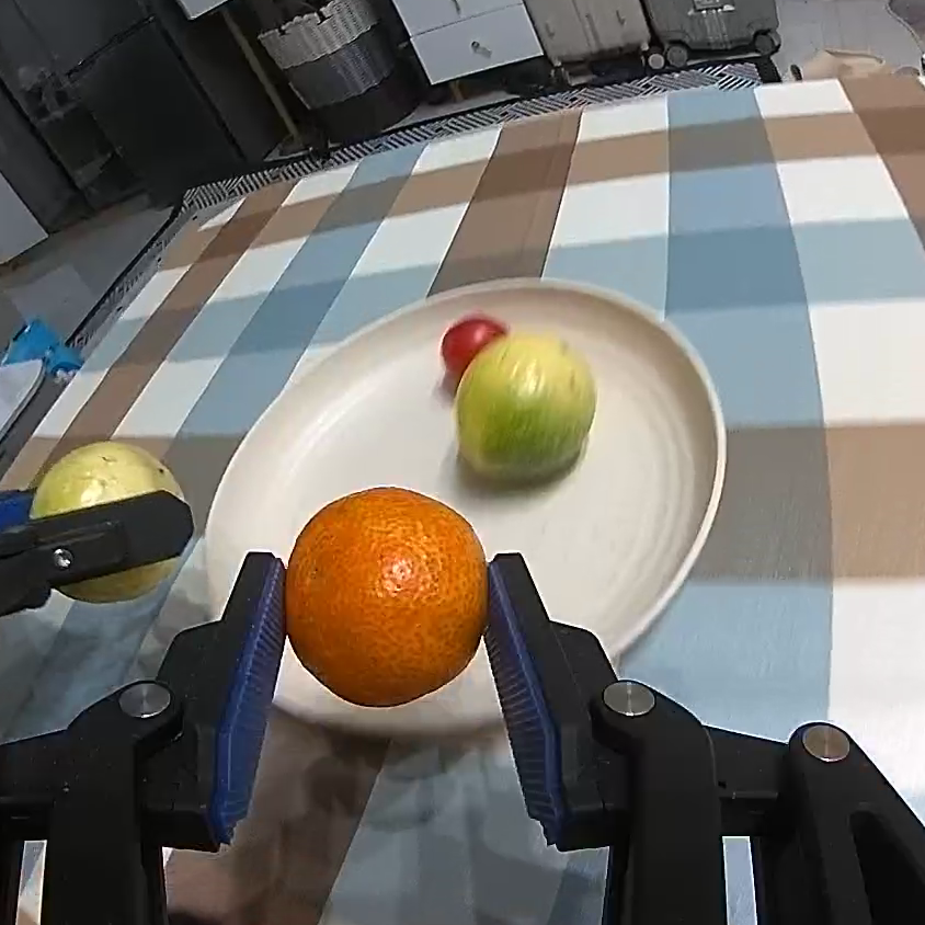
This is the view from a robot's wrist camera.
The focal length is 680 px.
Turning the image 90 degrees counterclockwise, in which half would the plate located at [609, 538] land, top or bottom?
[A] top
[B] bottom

[A] top

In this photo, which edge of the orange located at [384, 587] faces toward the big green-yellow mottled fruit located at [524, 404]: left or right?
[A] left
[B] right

[B] right

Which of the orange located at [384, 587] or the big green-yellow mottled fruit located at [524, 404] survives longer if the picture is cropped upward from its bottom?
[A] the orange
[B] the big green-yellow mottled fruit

[B] the big green-yellow mottled fruit

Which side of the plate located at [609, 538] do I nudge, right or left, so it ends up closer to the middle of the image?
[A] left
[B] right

[B] right

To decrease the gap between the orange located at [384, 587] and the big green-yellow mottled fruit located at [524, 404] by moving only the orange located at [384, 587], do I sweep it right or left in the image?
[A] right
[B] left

[A] right

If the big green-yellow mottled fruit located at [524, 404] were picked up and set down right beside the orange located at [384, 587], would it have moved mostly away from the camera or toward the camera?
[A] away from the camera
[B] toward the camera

[B] toward the camera

